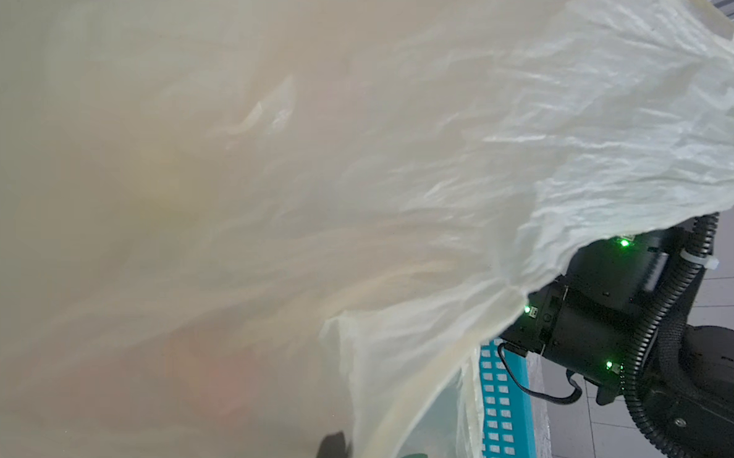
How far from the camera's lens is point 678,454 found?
0.923 ft

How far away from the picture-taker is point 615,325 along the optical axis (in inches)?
12.05

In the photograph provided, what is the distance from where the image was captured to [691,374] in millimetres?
275

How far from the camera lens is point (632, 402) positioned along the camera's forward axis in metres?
0.292

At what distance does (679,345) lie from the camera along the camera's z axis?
287mm

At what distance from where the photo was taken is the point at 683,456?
0.280 m
